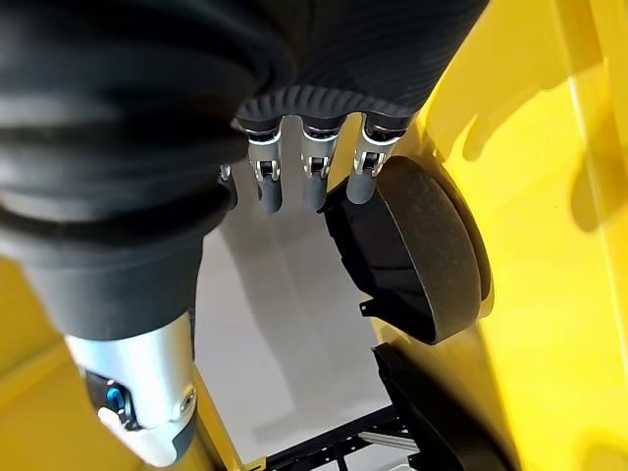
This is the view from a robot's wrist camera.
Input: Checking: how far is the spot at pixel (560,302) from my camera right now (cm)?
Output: About 15.8cm.
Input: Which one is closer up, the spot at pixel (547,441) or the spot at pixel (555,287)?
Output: The spot at pixel (555,287).
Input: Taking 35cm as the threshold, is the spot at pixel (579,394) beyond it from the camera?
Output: No.
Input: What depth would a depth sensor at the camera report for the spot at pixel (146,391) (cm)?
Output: About 7.3cm.
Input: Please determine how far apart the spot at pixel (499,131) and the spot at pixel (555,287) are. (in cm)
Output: About 8.4cm.
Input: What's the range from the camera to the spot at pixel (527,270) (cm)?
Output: About 17.3cm.
